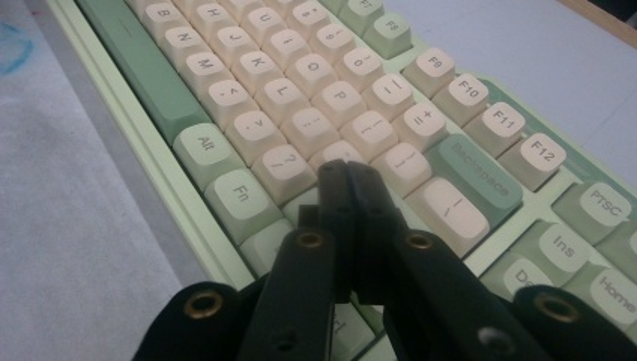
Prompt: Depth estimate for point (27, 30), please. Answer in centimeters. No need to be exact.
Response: 16 cm

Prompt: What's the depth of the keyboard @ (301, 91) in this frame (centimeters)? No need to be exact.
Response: 14 cm

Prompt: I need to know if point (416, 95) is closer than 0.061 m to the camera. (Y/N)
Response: N

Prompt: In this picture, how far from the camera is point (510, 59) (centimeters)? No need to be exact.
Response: 22 cm

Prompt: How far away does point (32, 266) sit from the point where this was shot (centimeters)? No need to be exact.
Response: 11 cm

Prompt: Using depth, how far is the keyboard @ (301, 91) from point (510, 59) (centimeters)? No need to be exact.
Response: 17 cm

